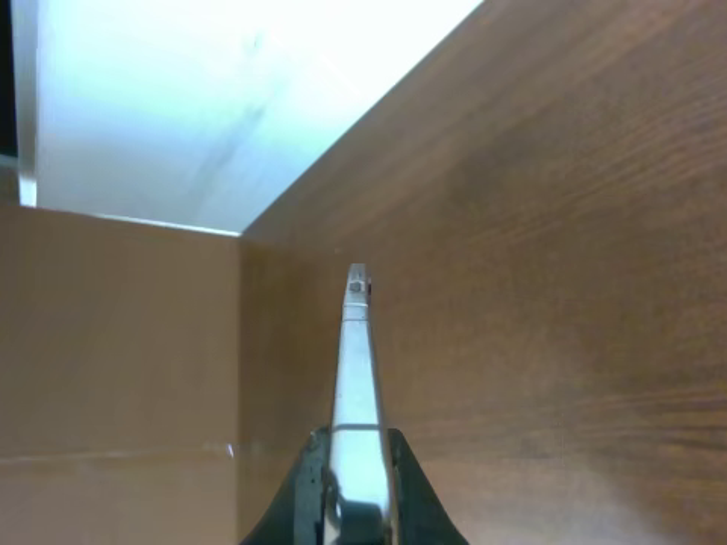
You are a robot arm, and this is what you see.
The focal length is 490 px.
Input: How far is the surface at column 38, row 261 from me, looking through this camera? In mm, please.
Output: ~816 mm
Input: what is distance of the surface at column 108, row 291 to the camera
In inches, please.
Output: ~33.9 in
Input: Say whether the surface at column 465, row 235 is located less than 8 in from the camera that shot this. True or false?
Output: false
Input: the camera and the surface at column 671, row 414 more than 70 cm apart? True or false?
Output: false
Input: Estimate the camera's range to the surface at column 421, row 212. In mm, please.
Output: ~525 mm
